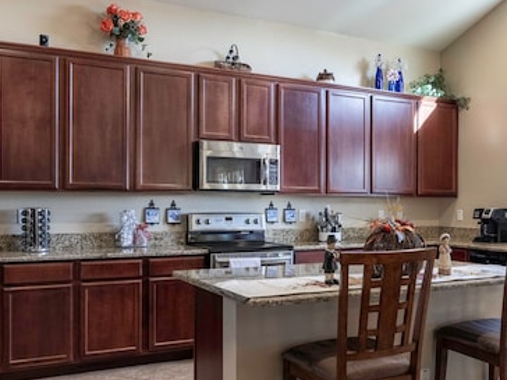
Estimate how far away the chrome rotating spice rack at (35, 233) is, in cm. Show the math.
Opposite edges: (34, 207), (34, 253)
True size ≈ 35.5 cm
Apparent size = 253 − 207 = 46 px
Focal length ≈ 530 px
Distance = focal length × true size ÷ apparent size = 530 × 35.5 ÷ 46 = 409.0 cm
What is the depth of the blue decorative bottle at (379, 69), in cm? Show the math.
Opposite edges: (380, 54), (377, 89)
True size ≈ 38.9 cm
Apparent size = √((380 − 377)² + (89 − 54)²) = 35 px
Distance = focal length × true size ÷ apparent size = 530 × 38.9 ÷ 35 = 589.1 cm
